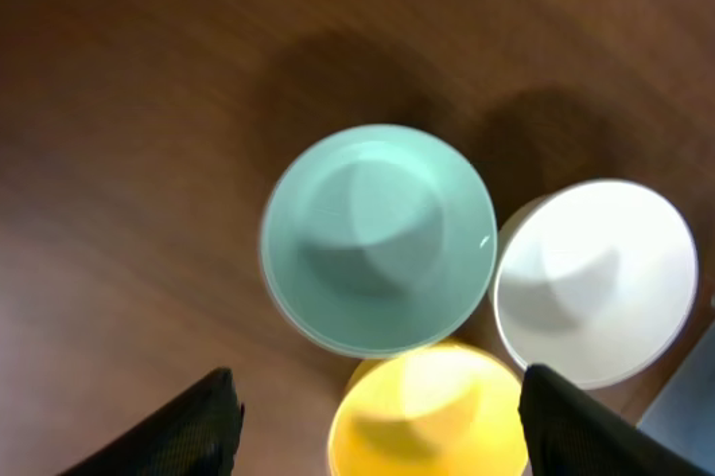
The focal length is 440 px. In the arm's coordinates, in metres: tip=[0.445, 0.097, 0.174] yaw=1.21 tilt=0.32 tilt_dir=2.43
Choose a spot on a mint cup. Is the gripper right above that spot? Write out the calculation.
Mint cup: at (379, 229)
Spot straight below the gripper: (350, 245)
Gap right in the image ≈ 0.018 m
Gap up in the image ≈ 0.010 m
Image right, in the arm's axes = (cos(yaw), sin(yaw)) = (cos(1.21), sin(1.21)) = (0.353, 0.936)
Image up, in the arm's axes = (-sin(yaw), cos(yaw)) = (-0.936, 0.353)
Move = gap right × image right + gap up × image up = 0.018 × (0.353, 0.936) + 0.010 × (-0.936, 0.353) = (-0.003, 0.020) m
Target = tip + move = (0.445, 0.097) + (-0.003, 0.020) = (0.442, 0.117) m
Distance to move = √((-0.003)² + 0.020²) = 0.02022 m
Lined up (within 0.02 m)? 0.02022 ≥ 0.02, so no
